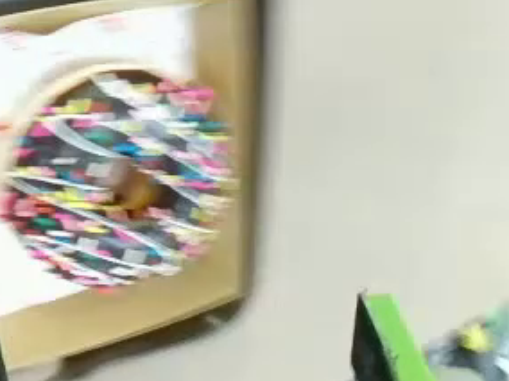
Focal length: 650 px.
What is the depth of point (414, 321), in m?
0.437
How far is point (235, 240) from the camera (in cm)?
29.7
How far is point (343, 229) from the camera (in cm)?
37.6
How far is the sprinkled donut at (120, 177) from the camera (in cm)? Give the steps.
True size ~ 9.2 cm
Edges: (84, 285), (154, 75)
Apparent size = sqrt((154 - 84)**2 + (285 - 75)**2) = 221 px
Depth = focal length * true size / apparent size = 650 * 9.2 / 221 = 27.1 cm
